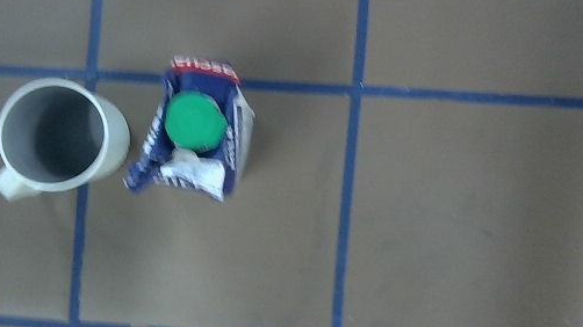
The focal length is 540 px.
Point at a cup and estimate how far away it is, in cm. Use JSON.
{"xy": [63, 138], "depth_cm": 49.4}
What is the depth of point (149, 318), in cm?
50.4
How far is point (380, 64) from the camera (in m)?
0.485
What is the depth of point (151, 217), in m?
0.499
